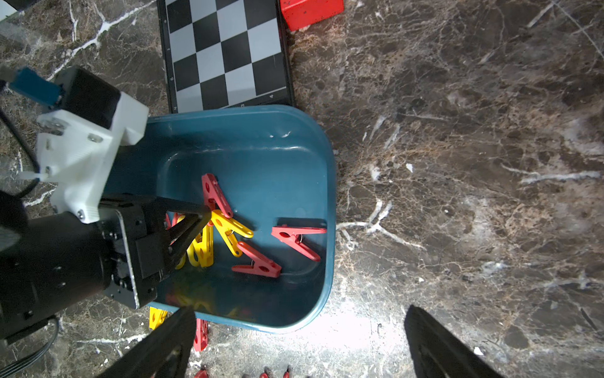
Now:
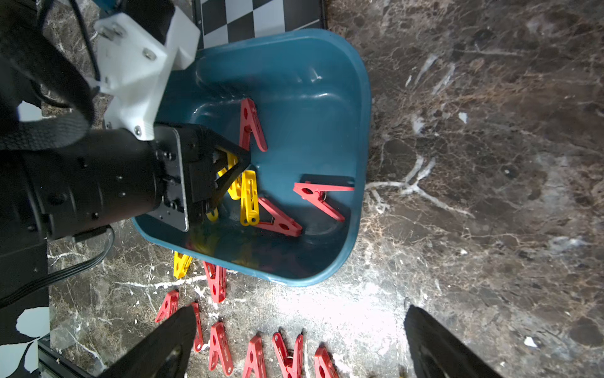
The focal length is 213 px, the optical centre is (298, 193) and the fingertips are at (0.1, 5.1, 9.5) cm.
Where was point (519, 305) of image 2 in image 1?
[467, 320]
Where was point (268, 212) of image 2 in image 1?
[247, 256]
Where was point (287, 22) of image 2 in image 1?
[257, 85]
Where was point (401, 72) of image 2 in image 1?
[358, 129]
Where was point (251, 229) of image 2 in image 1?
[231, 274]
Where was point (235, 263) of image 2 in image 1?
[216, 314]
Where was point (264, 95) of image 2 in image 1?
[239, 145]
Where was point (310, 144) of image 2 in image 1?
[284, 190]
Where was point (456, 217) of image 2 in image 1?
[412, 250]
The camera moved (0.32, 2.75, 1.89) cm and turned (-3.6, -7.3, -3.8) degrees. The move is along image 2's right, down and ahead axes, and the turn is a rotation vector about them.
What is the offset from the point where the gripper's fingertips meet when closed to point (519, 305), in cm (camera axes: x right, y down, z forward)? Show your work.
Match in image 1: (467, 320)
Lens distortion: small
Without the rotation = (467, 320) rotated by (3.6, 7.3, 3.8) degrees = (499, 328)
Disparity in y = 328 - 305 = 23 px
Pixels from centre = 328 - 193 = 135 px
Depth = (focal length · move down - pixels from centre · move ahead) / disparity = (213 · 2.75 - 135 · 1.89) / 23 = (585.75 - 255.15) / 23 = 330.6 / 23 = 14.4 cm
Right of the camera ≈ 15.1 cm
Down from the camera ≈ 7.0 cm
Offset = (right, down, depth) - fingertips = (15.1, 7.0, 14.4) - (0.1, 5.1, 9.5) = (15.0, 1.9, 4.9) cm
Between the fingers? no
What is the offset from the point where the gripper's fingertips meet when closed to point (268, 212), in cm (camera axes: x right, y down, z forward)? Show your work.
Match in image 1: (247, 256)
Lens distortion: small, but non-square pixels can throw off triangulation
Depth by eye ≈ 22.9 cm
Right of the camera = (x - centre x) · depth / focal length = (268 - 298) · 22.9 / 213 = -3.2 cm
Down from the camera = (y - centre y) · depth / focal length = (212 - 193) · 22.9 / 213 = 2.0 cm
Offset = (right, down, depth) - fingertips = (-3.2, 2.0, 22.9) - (0.1, 5.1, 9.5) = (-3.3, -3.1, 13.4) cm
Between the fingers? no
